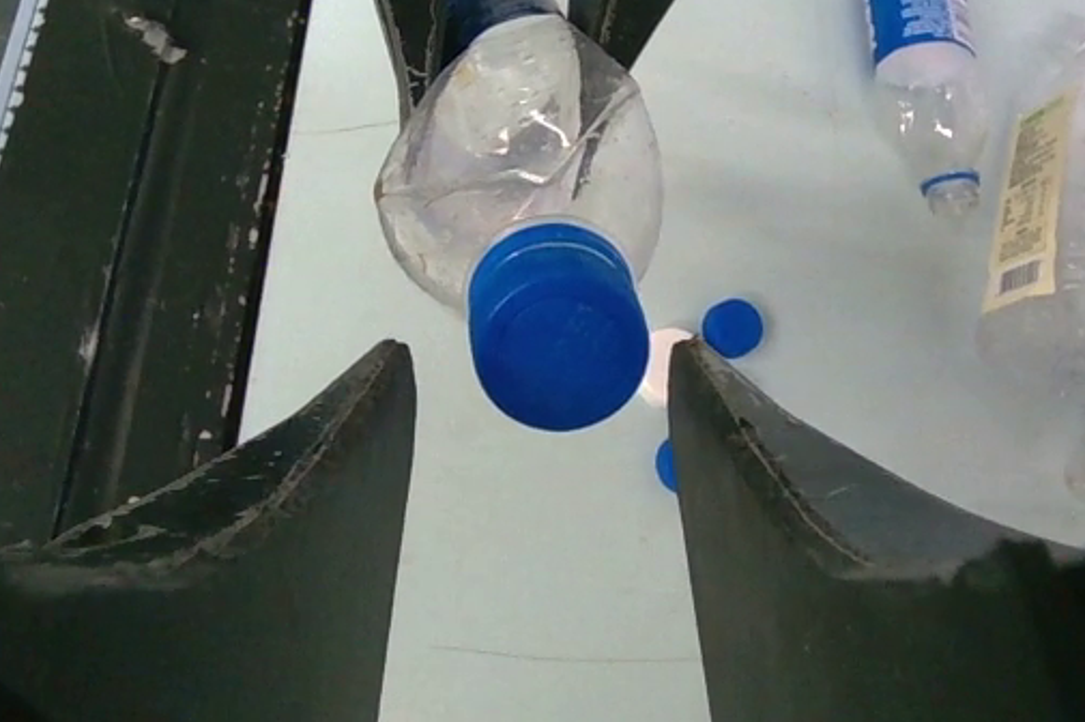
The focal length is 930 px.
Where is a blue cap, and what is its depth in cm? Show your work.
Position in the image: (557, 327)
Opposite edges: (524, 230), (586, 426)
Apparent size = √((586 − 524)² + (426 − 230)²) = 206 px
Real size ≈ 3.4 cm
Distance from the camera = focal length × real size / apparent size = 930 × 3.4 / 206 = 15.3 cm
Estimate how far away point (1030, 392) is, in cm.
52.6
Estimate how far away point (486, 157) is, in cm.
19.5
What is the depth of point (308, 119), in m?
0.469
